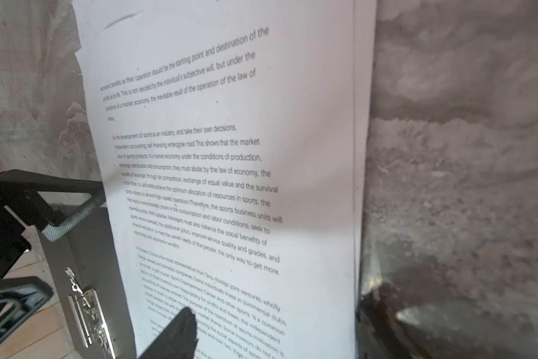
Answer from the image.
During a left-to-right gripper sweep in the camera's view, is the metal clip at (86, 308) reached before or after the gripper's present spot? before
If the gripper pushed the metal clip at (86, 308) sideways away from itself, which way would the metal clip at (86, 308) slide, left or right, from the camera's view? left
